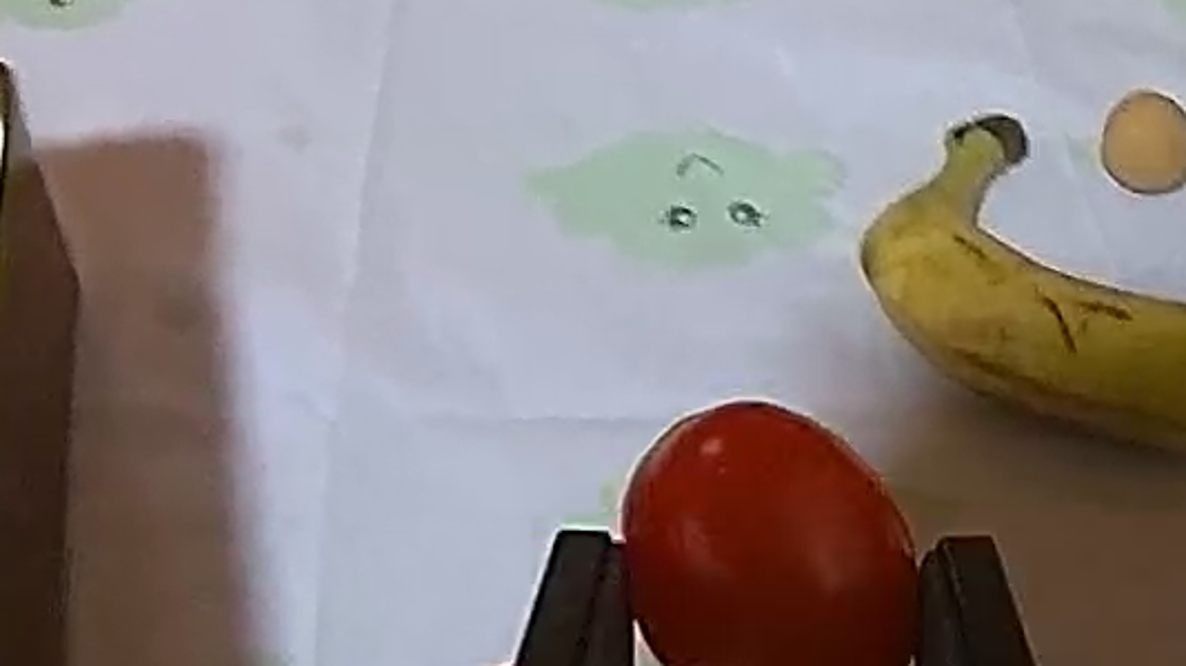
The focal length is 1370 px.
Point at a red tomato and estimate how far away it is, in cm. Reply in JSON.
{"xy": [771, 553], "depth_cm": 11.4}
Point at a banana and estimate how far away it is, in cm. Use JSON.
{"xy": [1129, 365], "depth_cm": 24.7}
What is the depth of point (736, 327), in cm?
28.0
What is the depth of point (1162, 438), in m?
0.253
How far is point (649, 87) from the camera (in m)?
0.334
